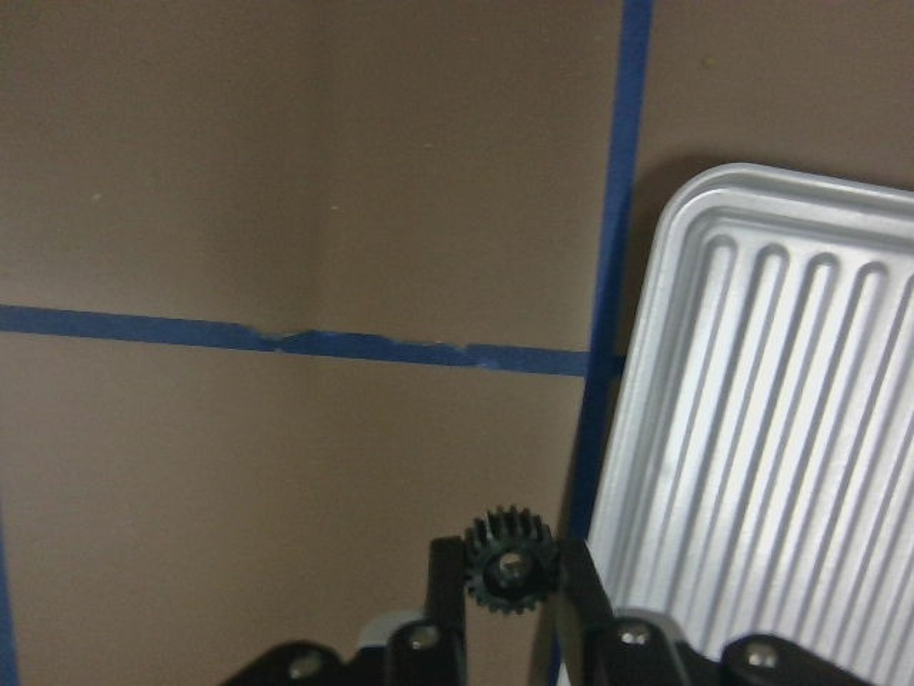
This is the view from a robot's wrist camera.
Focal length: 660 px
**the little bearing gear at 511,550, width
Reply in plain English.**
About 20 mm, judging by the image.

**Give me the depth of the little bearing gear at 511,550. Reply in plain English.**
Roughly 144 mm.

